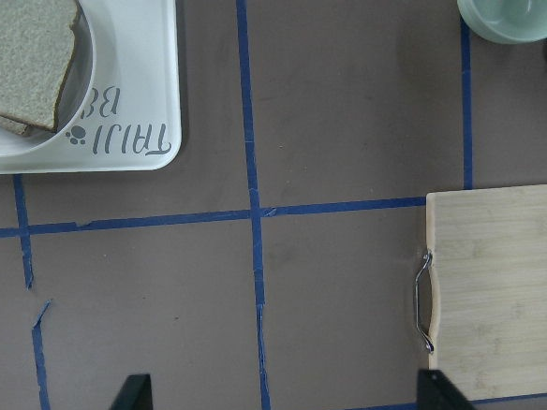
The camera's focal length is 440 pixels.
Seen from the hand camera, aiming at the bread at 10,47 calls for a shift up.
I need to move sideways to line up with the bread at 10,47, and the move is 23 cm to the left.
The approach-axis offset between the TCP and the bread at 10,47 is 26 cm.
